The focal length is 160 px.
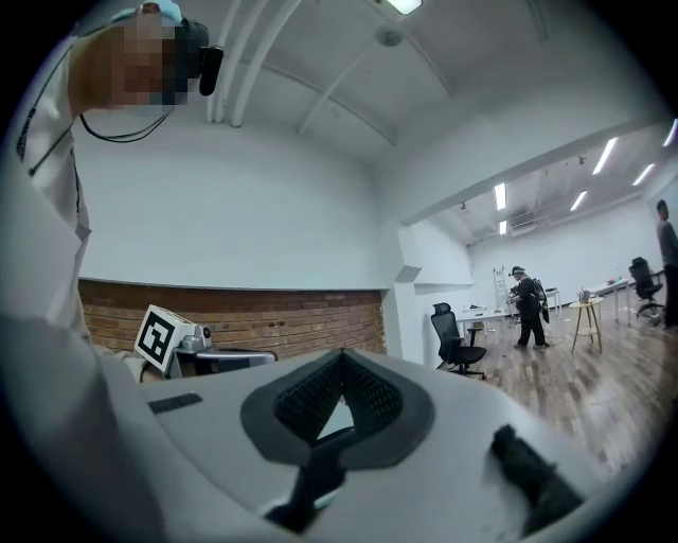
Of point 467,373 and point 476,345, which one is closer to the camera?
point 467,373

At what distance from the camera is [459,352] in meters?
1.809

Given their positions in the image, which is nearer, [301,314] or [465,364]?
[301,314]

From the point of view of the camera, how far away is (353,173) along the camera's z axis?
5.881ft

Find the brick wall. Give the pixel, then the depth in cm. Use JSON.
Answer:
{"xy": [285, 329], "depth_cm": 106.2}

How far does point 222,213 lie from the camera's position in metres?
0.844

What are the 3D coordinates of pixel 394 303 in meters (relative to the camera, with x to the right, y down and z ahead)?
(0.535, 0.342, 1.596)

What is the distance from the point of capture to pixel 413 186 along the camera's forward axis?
61.77 inches

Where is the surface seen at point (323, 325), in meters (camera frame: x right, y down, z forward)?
(-0.153, 0.438, 1.251)

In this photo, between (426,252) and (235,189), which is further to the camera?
(426,252)

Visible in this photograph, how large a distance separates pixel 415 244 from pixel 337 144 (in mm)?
1554

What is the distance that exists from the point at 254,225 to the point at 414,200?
1550 mm

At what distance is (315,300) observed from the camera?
1258mm

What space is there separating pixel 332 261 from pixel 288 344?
704 mm

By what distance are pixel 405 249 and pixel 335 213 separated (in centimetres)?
80.6

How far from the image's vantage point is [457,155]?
116.4 centimetres

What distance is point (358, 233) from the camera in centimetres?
155.9

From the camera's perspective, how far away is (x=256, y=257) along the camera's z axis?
93.2 cm
